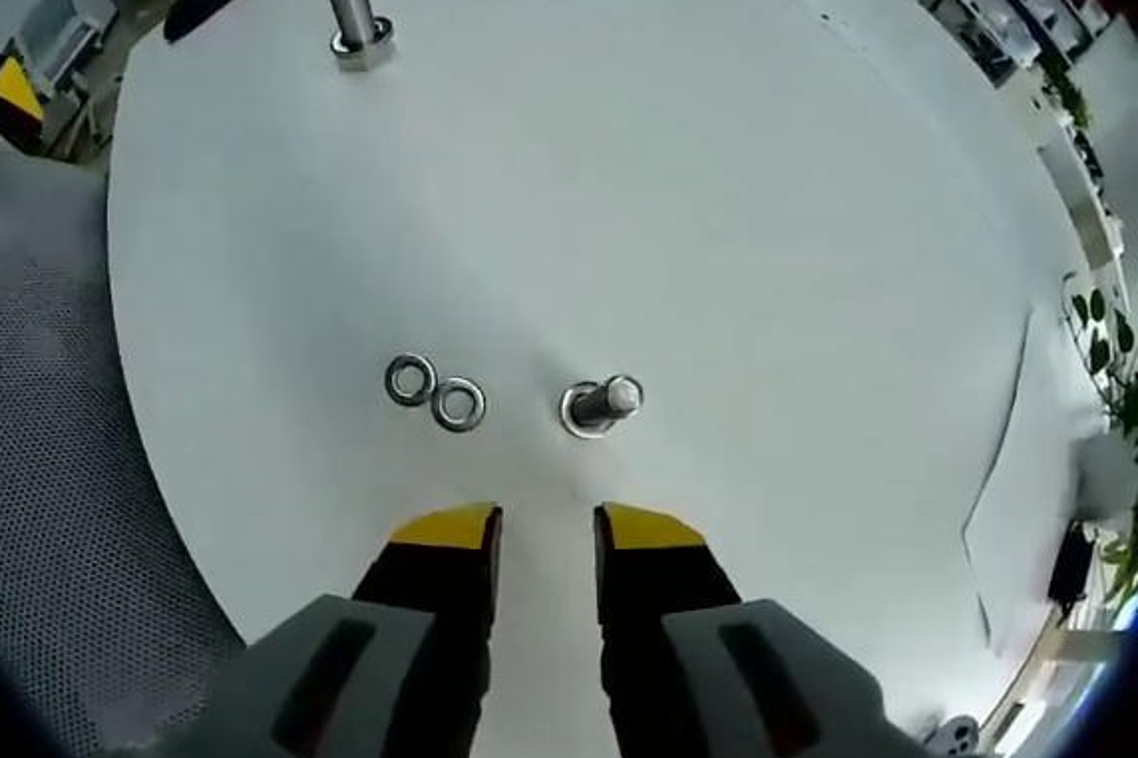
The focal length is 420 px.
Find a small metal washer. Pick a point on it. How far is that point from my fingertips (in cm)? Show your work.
Where the fingertips would meet: at (563, 495), depth ~ 12.8 cm
Small metal washer: at (454, 384), depth ~ 14.9 cm
Ahead = object depth - fingertip depth = 14.9 - 12.8 = 2.1 cm
Right of the fingertips ~ -3.8 cm
Down from the fingertips ~ -3.3 cm
Total distance = sqrt(ahead**2 + right**2 + down**2) = sqrt(2.1**2 + (-3.8)**2 + (-3.3)**2) = 5.5 cm
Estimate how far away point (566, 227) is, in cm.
16.7
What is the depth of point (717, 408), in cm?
14.9
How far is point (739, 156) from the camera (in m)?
0.182
